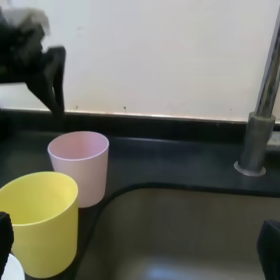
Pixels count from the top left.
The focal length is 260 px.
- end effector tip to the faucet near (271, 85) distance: 0.32 metres
